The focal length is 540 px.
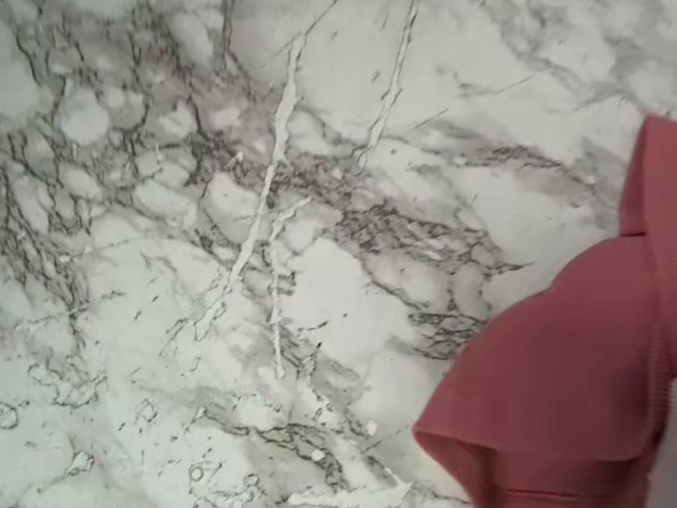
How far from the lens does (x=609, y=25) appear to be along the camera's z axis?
273mm

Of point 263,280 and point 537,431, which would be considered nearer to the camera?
point 537,431

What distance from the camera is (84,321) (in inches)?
10.53

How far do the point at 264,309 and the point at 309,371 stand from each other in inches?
1.32

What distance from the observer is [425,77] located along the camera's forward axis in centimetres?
28.1

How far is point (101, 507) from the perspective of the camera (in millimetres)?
239

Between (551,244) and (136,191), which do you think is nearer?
(551,244)

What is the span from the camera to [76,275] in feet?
0.904

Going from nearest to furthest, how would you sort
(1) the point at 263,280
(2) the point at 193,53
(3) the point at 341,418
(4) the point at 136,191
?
(3) the point at 341,418 → (1) the point at 263,280 → (4) the point at 136,191 → (2) the point at 193,53

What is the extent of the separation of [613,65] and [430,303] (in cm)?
15.8

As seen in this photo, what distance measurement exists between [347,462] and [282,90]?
17.4 centimetres

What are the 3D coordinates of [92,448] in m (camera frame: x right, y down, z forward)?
(-0.094, 0.073, 0.248)

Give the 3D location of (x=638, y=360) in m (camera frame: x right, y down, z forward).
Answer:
(0.112, 0.038, 0.184)

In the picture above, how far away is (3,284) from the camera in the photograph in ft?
0.920

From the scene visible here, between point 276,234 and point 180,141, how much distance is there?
6.9 cm

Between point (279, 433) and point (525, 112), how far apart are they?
184 millimetres

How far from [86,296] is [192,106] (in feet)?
0.321

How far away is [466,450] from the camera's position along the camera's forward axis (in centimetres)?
19.6

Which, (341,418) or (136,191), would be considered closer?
(341,418)

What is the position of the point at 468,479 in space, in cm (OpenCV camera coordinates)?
(4.9, 7.8, 19.5)

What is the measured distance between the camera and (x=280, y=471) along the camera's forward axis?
0.756 ft

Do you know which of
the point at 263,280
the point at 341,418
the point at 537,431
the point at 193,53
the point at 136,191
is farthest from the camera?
the point at 193,53

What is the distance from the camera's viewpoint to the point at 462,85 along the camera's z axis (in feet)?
0.904
